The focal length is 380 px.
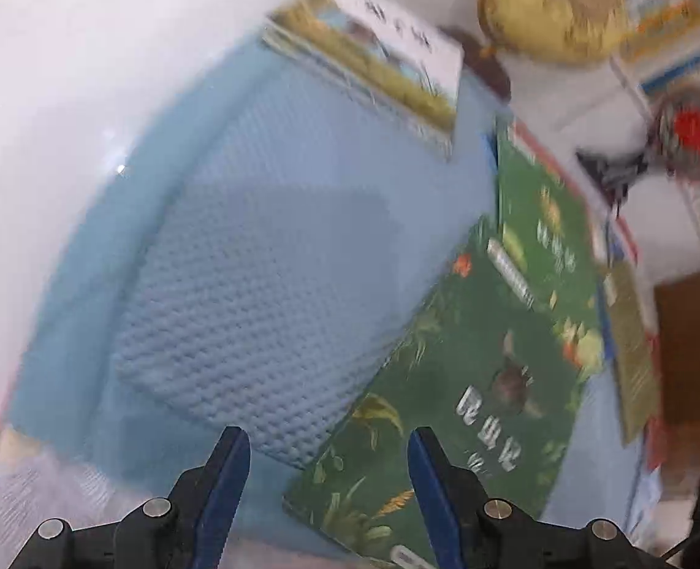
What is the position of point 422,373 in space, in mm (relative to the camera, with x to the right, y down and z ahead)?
(36, 43, 181)

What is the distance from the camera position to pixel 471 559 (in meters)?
0.06

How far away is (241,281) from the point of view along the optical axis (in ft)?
0.50

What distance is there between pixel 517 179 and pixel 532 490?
0.824 ft

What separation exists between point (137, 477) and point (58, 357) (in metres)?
0.05

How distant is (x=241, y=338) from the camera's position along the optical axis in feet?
0.47

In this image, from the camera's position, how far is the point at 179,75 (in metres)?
0.18

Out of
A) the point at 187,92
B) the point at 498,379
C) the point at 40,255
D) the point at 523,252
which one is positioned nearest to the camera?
the point at 40,255

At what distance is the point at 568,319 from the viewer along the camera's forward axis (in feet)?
0.91

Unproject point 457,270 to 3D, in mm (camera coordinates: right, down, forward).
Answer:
(62, -9, 213)

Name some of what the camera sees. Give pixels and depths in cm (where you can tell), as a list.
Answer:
- brown cabinet [699,347]
- red fan ornament [699,126]
- landscape cover [380,65]: 25.7 cm
- blue quilted cloth [258,298]: 15.4 cm
- olive book [632,347]: 37.3 cm

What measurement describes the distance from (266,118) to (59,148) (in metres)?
0.11

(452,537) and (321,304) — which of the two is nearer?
(452,537)

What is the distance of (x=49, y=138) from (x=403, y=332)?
203mm

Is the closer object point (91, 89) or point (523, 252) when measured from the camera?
point (91, 89)

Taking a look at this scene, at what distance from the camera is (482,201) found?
0.27 metres

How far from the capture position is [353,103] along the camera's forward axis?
22.9 cm

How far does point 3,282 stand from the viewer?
0.10m
